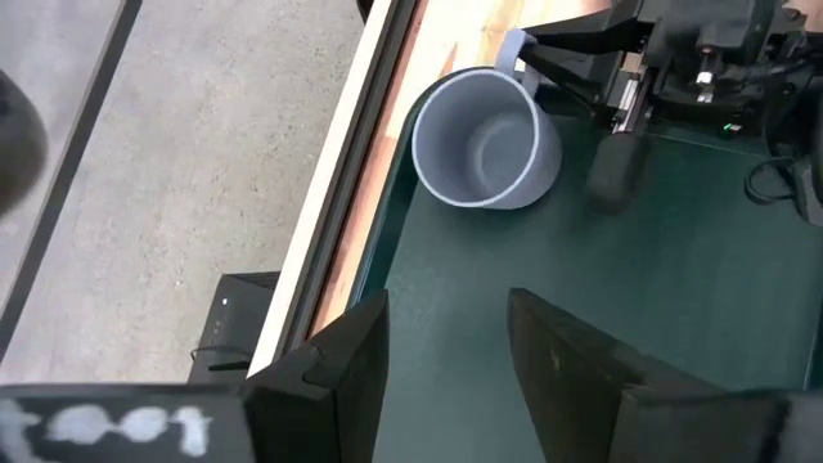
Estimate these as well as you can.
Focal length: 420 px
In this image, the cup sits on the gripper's right.
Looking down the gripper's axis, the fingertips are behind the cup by 261mm.
